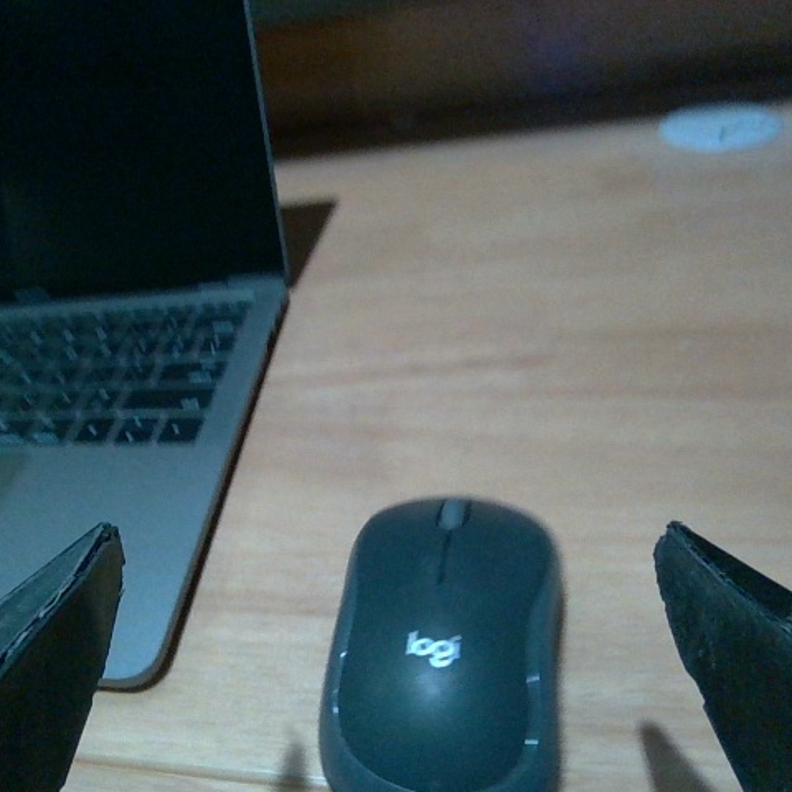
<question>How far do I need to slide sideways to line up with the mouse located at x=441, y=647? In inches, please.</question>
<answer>Right: 0.7 inches.</answer>
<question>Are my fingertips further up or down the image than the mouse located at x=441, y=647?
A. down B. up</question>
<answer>B</answer>
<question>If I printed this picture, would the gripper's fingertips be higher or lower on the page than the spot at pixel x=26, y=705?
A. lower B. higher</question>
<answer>B</answer>
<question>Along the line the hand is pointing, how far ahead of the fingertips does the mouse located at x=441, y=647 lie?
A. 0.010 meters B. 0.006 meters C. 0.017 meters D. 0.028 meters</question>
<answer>D</answer>
